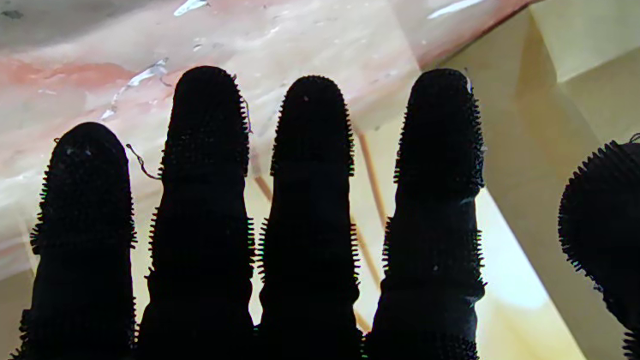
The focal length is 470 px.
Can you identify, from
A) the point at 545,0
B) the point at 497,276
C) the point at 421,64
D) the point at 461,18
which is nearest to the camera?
the point at 461,18

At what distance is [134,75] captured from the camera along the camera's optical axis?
0.141 m

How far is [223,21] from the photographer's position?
5.24 inches

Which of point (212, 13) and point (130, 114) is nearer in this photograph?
point (212, 13)

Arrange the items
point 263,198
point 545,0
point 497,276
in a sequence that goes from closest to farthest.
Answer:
point 545,0 < point 263,198 < point 497,276

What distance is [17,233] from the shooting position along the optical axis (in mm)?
276

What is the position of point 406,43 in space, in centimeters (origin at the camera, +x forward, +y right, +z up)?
(25.6, 4.7, 7.6)

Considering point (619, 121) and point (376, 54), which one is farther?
point (619, 121)

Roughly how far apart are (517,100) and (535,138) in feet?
0.094

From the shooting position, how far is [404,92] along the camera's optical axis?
424 millimetres

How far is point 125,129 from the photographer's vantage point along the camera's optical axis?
0.185 meters

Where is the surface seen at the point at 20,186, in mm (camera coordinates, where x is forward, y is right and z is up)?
(196, -129, -3)

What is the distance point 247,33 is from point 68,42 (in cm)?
5.7

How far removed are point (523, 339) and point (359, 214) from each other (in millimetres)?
309

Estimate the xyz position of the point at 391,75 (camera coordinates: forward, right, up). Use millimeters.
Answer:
(322, 49, 72)

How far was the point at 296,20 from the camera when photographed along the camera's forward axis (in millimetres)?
156

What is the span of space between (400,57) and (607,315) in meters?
0.234

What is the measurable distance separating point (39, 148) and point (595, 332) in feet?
1.227

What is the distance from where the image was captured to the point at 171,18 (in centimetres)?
11.8

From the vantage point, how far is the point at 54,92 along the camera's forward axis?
0.421ft

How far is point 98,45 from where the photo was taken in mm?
115

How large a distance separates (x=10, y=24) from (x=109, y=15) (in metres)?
0.021

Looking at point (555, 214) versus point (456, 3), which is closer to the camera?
point (456, 3)
